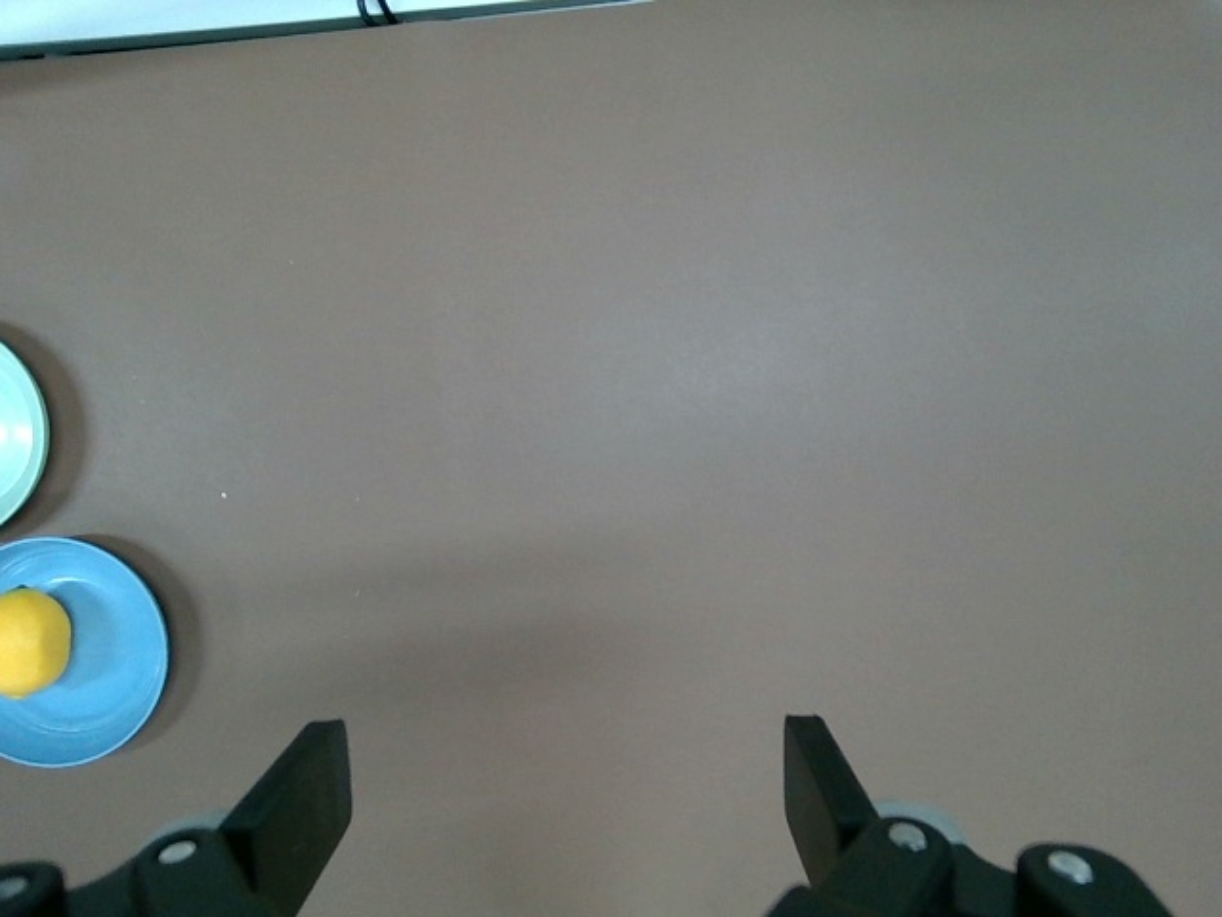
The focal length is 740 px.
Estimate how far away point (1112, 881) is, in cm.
9.2
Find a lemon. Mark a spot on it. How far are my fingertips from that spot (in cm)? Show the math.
Where the fingertips would meet: at (567, 730), depth ~ 16.4 cm
Lemon: at (27, 642), depth ~ 59.1 cm
Forward = object depth - fingertip depth = 59.1 - 16.4 = 42.7 cm
Right of the fingertips ~ -46.5 cm
Down from the fingertips ~ 8.7 cm
Total distance = sqrt(forward**2 + right**2 + down**2) = sqrt(42.7**2 + (-46.5)**2 + 8.7**2) = 63.7 cm
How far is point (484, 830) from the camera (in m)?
0.654
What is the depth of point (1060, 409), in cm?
63.1
